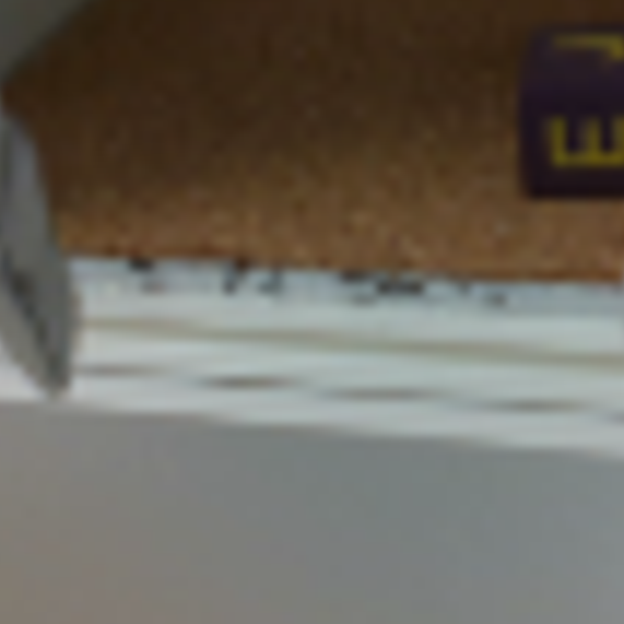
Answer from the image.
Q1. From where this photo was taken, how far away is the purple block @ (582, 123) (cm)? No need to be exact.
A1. Around 30 centimeters.

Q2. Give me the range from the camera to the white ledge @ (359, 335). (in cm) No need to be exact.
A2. Around 29 centimeters.

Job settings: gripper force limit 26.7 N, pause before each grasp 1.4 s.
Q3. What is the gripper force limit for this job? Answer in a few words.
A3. 26.7 N

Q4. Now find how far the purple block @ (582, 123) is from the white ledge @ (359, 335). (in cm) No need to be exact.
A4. Around 8 centimeters.

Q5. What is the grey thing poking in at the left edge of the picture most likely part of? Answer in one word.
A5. Gripper

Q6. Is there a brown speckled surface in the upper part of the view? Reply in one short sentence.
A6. Yes, a brown speckled surface fills much of the upper part.

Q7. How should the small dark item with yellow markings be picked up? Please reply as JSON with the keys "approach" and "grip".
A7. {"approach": "move in slowly and line the jaws up with its sides", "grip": "gentle but firm, without scraping the surface behind it"}

